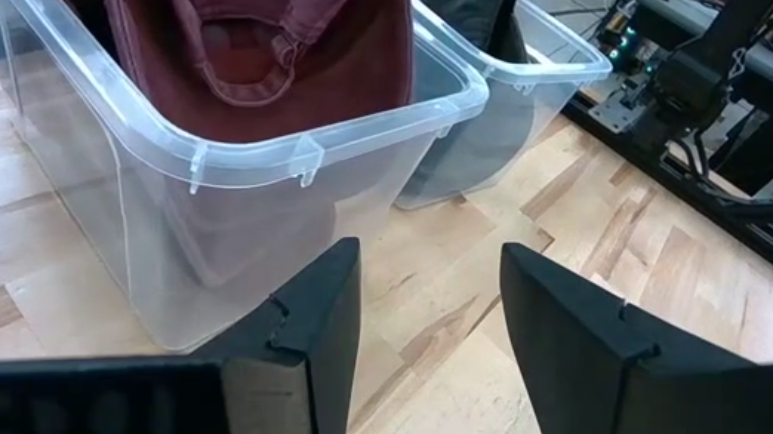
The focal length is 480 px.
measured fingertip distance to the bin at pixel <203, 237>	0.106 m
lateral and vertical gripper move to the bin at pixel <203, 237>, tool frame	left 0.081 m, down 0.026 m
